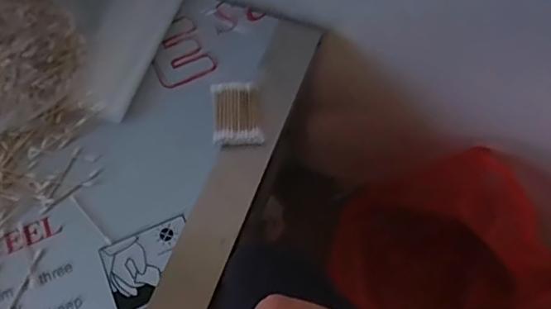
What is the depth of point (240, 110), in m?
0.598
